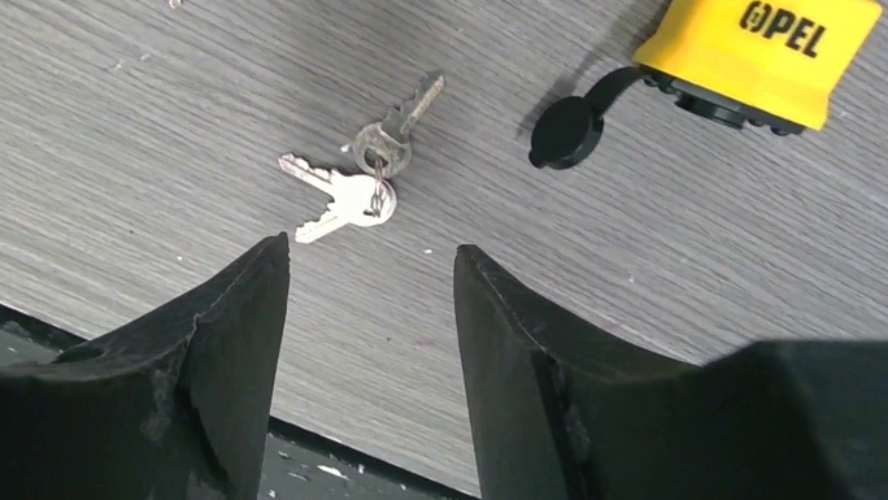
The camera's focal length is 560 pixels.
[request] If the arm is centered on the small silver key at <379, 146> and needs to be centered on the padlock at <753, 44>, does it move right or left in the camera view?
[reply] right
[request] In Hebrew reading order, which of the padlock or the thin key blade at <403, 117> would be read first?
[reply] the padlock
